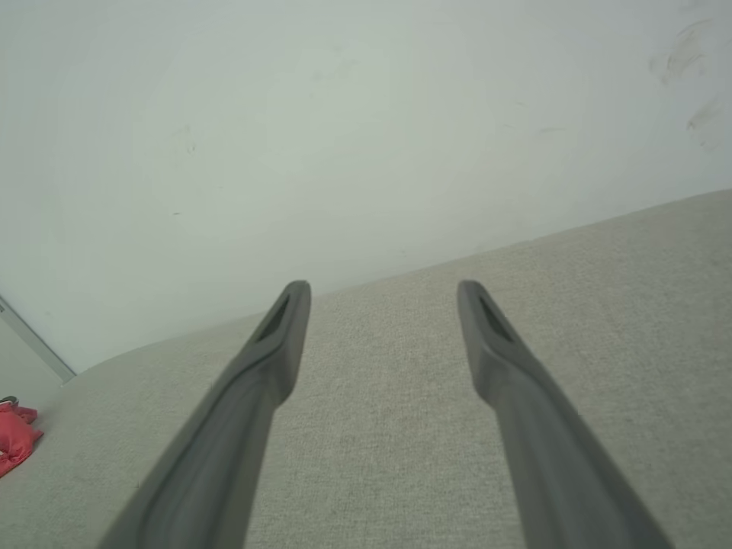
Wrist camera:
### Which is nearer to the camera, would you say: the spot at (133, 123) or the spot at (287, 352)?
The spot at (287, 352).

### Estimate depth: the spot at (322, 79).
56.0cm.

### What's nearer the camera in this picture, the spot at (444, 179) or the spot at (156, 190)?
The spot at (444, 179).

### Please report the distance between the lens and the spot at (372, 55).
53.3cm.

